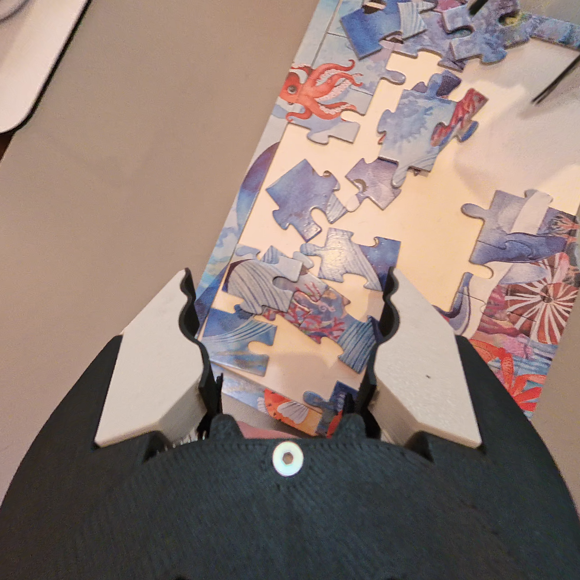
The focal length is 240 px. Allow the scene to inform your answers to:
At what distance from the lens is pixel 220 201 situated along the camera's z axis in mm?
168

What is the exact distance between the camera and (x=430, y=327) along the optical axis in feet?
0.287

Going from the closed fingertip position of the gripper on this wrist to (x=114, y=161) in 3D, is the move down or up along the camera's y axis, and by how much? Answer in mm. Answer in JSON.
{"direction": "up", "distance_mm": 78}

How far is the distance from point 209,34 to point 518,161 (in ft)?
0.750

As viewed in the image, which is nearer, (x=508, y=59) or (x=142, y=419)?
(x=142, y=419)

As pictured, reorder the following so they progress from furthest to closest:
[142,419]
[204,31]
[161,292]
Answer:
[204,31]
[161,292]
[142,419]

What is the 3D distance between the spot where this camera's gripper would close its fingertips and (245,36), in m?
0.171

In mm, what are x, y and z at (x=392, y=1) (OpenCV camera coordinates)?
(70, -197, 166)

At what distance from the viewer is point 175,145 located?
0.570 ft

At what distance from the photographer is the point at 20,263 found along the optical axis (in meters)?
0.177

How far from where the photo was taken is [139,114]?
177mm

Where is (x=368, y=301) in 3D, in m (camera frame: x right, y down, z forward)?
(0.050, 0.007, 0.155)

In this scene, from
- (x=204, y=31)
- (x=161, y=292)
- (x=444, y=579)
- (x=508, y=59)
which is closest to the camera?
(x=444, y=579)

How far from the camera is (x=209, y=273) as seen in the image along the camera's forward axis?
6.51 inches

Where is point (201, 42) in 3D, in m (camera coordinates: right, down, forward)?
(-0.064, -0.180, 0.177)

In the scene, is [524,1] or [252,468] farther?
[524,1]

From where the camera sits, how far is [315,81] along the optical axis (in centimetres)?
16.8

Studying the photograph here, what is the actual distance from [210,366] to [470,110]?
0.215 meters

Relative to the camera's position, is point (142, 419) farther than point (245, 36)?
No

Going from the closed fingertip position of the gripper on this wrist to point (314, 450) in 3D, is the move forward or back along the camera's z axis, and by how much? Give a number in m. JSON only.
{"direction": "back", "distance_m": 0.101}

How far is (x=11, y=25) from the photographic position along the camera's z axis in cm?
18.8

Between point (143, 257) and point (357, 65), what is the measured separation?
0.198 meters

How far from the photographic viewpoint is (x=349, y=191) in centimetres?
16.2

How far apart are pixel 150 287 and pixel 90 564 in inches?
6.01

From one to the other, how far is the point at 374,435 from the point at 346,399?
0.083 feet

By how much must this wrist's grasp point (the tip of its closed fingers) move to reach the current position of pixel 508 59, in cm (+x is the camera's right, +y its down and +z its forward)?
(14.1, -13.3, 0.5)

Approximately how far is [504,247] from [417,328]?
0.376ft
